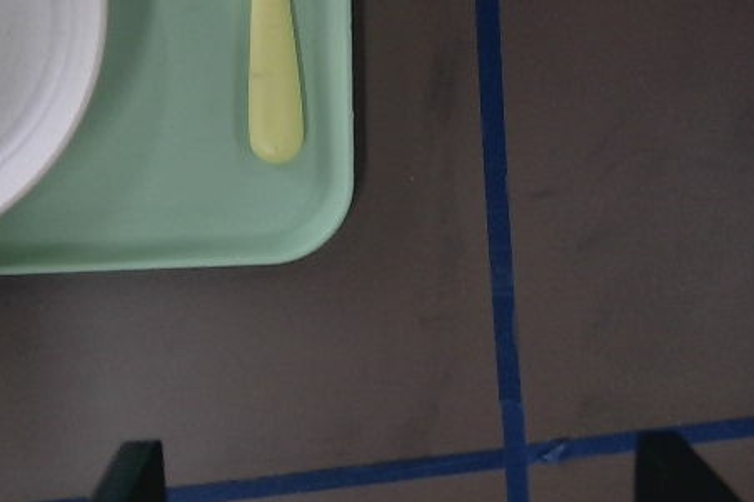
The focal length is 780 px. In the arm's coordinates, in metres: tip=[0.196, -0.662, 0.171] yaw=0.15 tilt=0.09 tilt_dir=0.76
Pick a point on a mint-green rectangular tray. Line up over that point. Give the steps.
Mint-green rectangular tray: at (157, 185)
Going straight down, the gripper lands at: (339, 291)
Offset right in the picture ≈ -0.074 m
Offset up in the picture ≈ 0.048 m
Picture right, in the arm's axes = (cos(yaw), sin(yaw)) = (cos(0.15), sin(0.15)) = (0.989, 0.149)
Picture up, in the arm's axes = (-sin(yaw), cos(yaw)) = (-0.149, 0.989)
Move = offset right * picture right + offset up * picture up = -0.074 * (0.989, 0.149) + 0.048 * (-0.149, 0.989) = (-0.080, 0.036) m
New position = tip + move = (0.196, -0.662) + (-0.080, 0.036) = (0.116, -0.626) m
Distance to move = sqrt((-0.080)^2 + 0.036^2) = 0.088 m
Lined up before the move (within 0.02 m)? 0.088 >= 0.02, so no
